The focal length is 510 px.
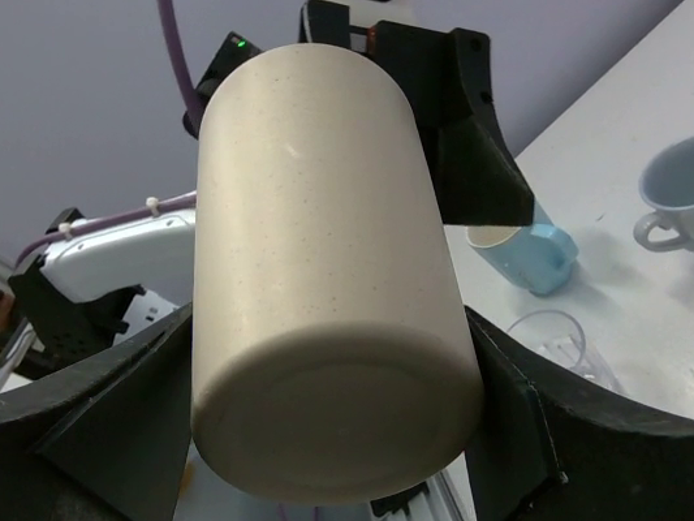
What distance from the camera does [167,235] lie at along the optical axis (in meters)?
0.400

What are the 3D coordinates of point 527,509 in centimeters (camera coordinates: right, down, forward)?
(3.0, 4.1, 8.4)

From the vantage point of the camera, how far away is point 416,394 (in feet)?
0.334

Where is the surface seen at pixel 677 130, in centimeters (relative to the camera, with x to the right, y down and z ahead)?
(38.9, -15.2, 59.3)

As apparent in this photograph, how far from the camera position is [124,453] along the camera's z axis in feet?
0.311

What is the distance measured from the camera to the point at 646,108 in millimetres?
653

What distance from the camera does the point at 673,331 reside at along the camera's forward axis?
0.459 meters

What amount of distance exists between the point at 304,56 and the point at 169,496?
127 mm

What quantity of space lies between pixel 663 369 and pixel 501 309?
7.94 inches

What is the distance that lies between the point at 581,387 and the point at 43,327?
1.655ft

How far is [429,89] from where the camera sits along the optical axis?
0.259 metres

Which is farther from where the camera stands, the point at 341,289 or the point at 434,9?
the point at 434,9

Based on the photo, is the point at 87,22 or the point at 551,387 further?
the point at 87,22

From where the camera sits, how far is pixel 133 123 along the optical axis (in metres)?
0.682

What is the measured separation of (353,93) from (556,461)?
4.38 inches

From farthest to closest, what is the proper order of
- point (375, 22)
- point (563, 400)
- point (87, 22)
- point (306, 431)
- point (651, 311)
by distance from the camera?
1. point (87, 22)
2. point (651, 311)
3. point (375, 22)
4. point (306, 431)
5. point (563, 400)

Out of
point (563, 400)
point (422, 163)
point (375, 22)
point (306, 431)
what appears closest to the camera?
point (563, 400)

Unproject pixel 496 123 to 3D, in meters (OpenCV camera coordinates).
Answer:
(0.070, -0.064, 0.238)

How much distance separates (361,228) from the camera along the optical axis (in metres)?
0.110

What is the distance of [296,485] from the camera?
11.6 cm

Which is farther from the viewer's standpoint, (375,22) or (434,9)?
(434,9)

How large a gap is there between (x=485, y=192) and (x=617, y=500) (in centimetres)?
17.9

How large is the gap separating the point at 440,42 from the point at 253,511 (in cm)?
69.2
